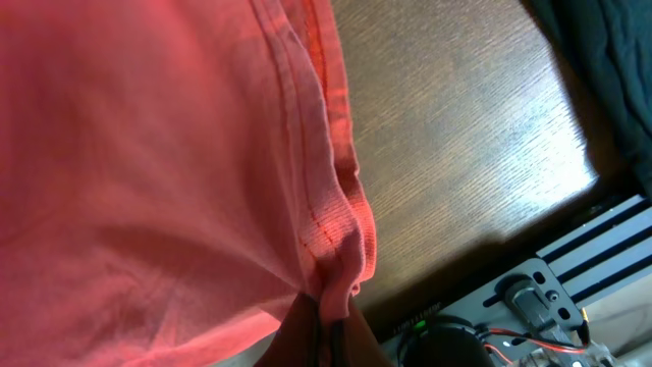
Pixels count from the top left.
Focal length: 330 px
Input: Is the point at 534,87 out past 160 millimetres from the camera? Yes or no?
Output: Yes.
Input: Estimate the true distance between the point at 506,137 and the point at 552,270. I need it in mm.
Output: 100 millimetres.
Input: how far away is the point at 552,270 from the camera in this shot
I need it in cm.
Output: 23.1 centimetres.
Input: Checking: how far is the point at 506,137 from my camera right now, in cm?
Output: 23.9 centimetres.
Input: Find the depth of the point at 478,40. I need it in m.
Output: 0.225 metres.
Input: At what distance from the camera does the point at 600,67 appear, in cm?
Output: 21.0 centimetres.
